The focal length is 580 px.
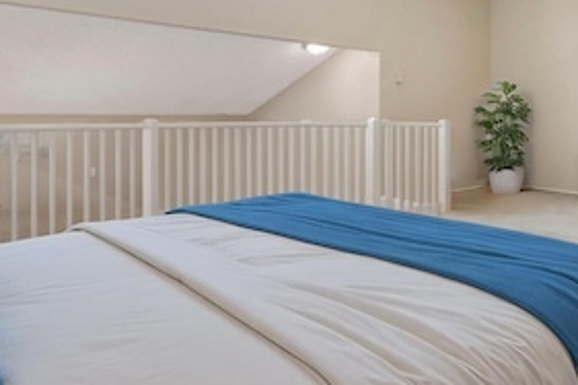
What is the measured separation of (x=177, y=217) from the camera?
269 cm

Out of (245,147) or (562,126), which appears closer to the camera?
(245,147)

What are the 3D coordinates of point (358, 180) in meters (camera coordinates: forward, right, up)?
(5.28, 0.66, 0.12)

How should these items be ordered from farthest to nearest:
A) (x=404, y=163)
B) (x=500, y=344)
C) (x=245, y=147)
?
(x=404, y=163) > (x=245, y=147) > (x=500, y=344)

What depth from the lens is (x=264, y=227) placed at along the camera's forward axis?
235cm

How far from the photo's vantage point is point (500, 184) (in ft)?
22.1

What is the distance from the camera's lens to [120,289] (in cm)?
174

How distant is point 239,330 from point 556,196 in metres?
5.96

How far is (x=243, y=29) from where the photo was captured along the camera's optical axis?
5.05 m

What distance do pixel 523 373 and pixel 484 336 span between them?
0.11 m

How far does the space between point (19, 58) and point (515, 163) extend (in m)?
5.17

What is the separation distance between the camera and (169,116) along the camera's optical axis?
7006 millimetres

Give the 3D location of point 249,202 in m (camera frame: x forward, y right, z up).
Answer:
(2.87, -0.16, -0.03)

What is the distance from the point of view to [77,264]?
2.00 meters

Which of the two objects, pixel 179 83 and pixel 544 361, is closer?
pixel 544 361

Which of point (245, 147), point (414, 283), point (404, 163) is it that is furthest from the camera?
point (404, 163)

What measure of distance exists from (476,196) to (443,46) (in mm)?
1838

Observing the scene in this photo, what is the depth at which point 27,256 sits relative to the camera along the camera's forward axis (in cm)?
214

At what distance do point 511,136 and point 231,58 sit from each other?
3.36 metres

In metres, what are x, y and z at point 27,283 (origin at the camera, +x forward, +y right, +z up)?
(1.83, -0.68, -0.23)

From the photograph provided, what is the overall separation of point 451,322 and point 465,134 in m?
5.97

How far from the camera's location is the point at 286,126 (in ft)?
15.4

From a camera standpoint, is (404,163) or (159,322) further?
(404,163)
